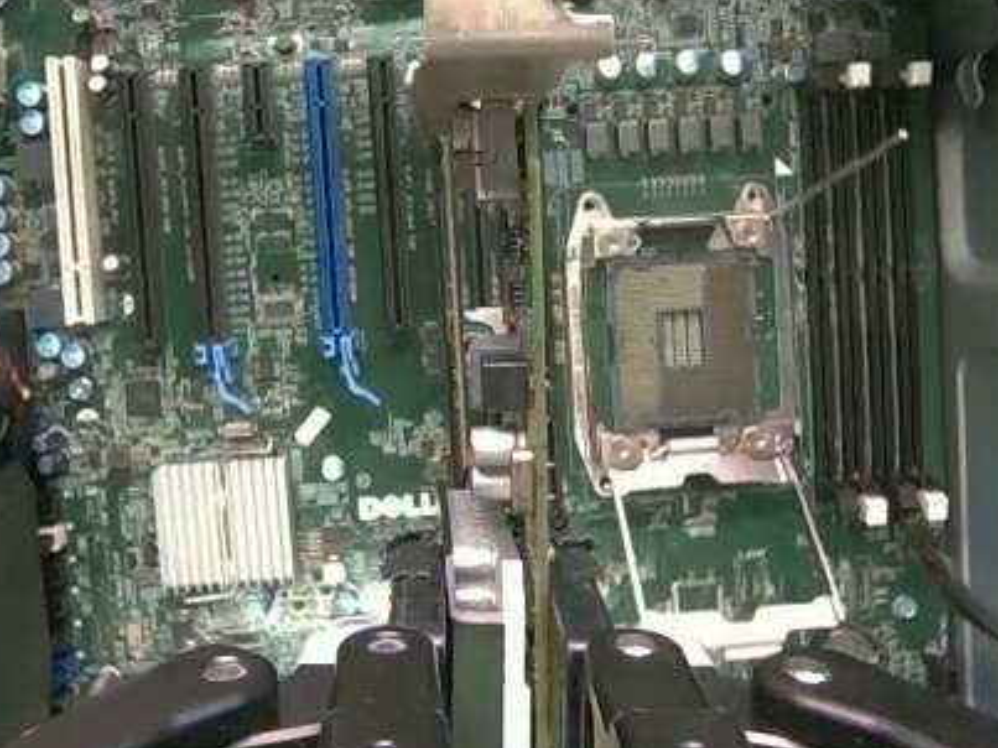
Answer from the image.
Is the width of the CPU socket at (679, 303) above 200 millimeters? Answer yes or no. no
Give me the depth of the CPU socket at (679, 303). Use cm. 32.9 centimeters
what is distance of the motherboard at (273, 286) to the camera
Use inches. 12.8 inches
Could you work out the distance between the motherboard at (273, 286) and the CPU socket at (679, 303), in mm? 136 millimeters
